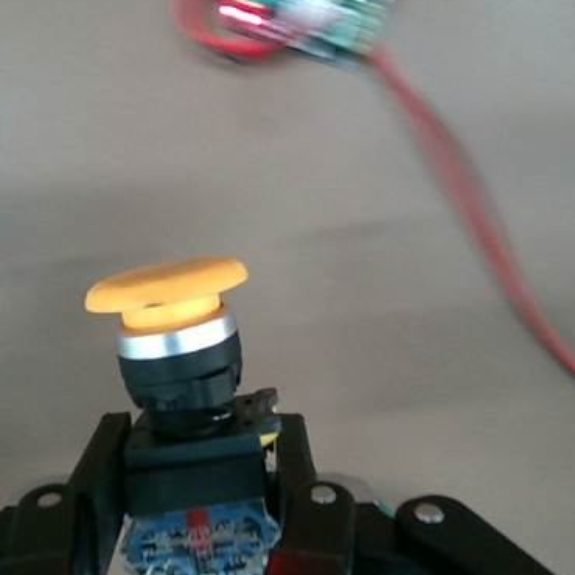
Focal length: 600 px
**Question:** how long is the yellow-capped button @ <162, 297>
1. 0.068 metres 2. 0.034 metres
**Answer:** 2.

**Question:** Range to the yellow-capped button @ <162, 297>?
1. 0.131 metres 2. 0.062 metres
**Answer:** 1.

